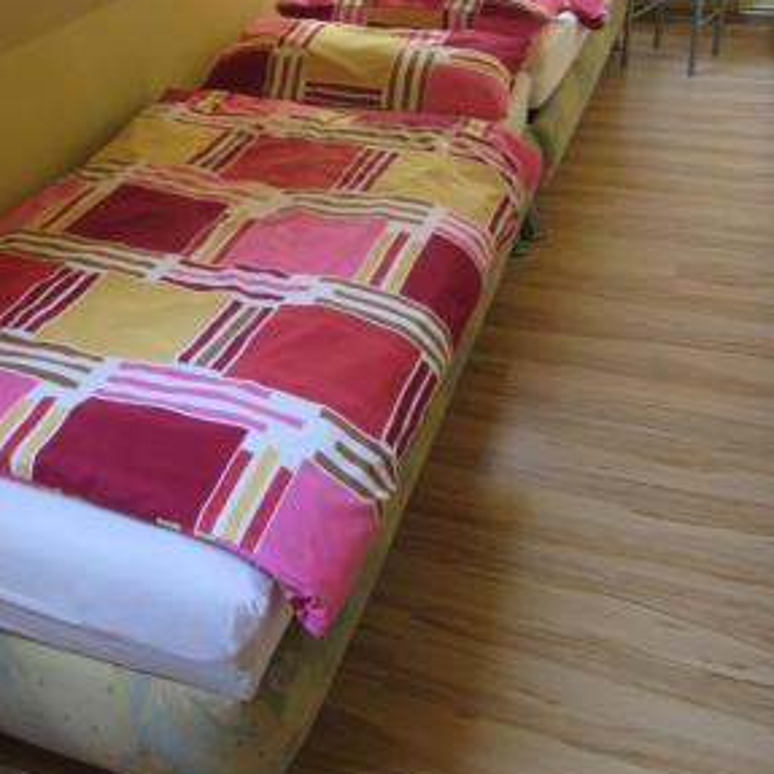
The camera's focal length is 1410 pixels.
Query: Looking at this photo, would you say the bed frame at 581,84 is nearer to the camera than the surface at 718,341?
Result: no
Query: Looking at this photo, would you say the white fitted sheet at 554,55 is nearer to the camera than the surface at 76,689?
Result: no
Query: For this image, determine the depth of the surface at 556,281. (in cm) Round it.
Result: 363 centimeters
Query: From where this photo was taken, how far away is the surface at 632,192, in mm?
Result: 4032 millimeters
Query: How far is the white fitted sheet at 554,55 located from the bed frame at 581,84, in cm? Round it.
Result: 36 centimeters
